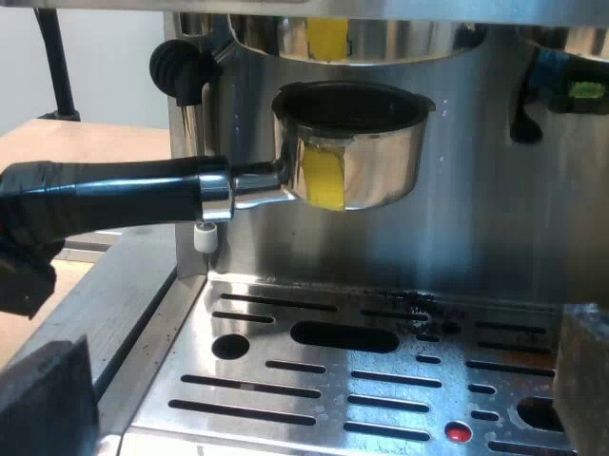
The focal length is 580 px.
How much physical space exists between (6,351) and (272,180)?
9.65 inches

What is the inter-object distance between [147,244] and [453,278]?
19.9 centimetres

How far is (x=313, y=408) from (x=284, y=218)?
10.7 cm

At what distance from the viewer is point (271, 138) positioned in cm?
29.7

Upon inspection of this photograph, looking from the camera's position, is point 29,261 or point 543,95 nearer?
point 29,261

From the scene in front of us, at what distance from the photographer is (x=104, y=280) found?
13.81 inches

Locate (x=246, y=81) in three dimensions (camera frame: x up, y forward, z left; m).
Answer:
(0.077, 0.285, 0.032)

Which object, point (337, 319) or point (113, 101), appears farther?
point (113, 101)

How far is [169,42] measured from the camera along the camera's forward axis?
276 millimetres

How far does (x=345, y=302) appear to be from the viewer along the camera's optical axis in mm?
325

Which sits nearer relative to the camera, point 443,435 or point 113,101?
point 443,435

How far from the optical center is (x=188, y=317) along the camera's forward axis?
0.31 metres

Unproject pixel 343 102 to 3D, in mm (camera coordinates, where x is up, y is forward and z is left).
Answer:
(57, 241, -13)

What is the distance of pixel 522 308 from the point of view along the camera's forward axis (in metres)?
0.32

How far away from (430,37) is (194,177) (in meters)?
0.10

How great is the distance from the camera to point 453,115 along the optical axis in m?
0.28

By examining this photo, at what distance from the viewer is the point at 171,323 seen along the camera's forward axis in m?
0.31

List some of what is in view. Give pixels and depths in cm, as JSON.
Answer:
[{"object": "portafilter", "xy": [352, 152], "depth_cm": 20.2}, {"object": "drip tray", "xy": [381, 380], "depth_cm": 27.5}]
